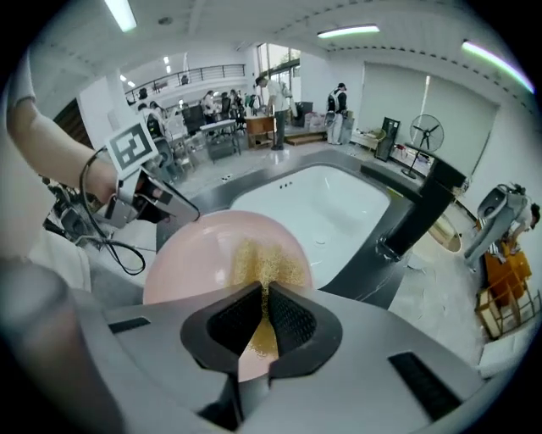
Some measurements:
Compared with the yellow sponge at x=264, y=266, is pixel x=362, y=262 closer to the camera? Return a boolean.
False
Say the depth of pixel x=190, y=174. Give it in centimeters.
It's about 226.4 centimeters away.
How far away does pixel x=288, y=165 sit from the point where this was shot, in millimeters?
459 millimeters.
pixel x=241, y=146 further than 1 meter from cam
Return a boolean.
True
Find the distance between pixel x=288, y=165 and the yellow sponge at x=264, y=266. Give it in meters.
They're about 0.429 meters apart.
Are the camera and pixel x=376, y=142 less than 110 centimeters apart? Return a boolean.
False
